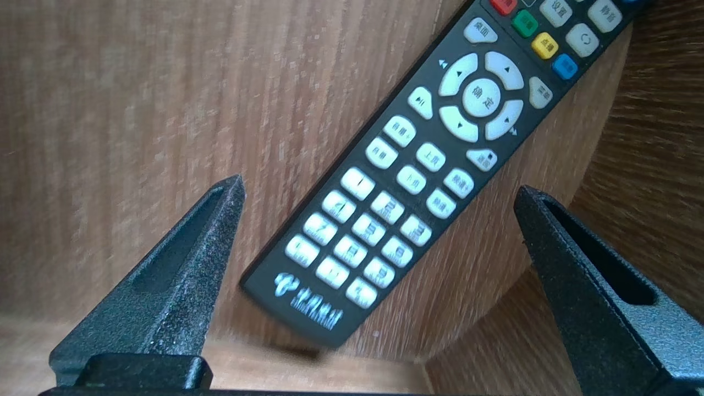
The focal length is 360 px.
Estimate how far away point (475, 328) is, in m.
0.168
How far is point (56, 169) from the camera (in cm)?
13.6
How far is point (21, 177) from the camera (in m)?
0.136
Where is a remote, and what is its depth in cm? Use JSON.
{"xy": [514, 50], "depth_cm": 12.4}
